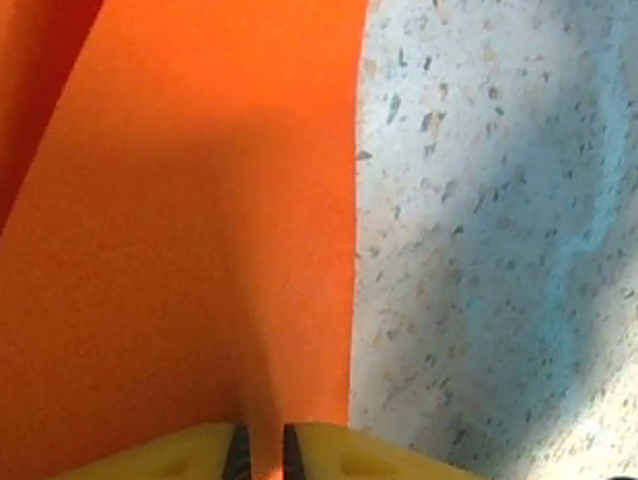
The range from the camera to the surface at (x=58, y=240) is 6.8 centimeters.
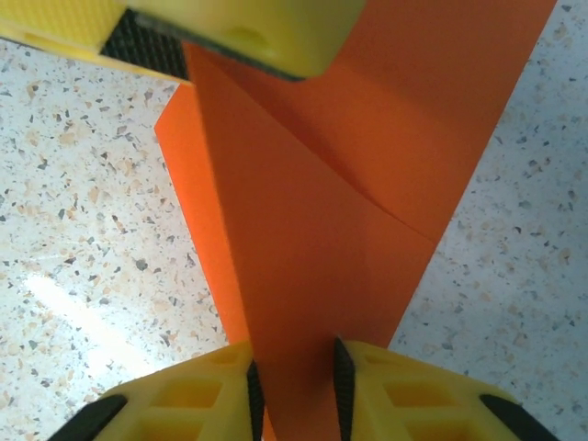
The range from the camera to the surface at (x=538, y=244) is 11.1 centimeters.
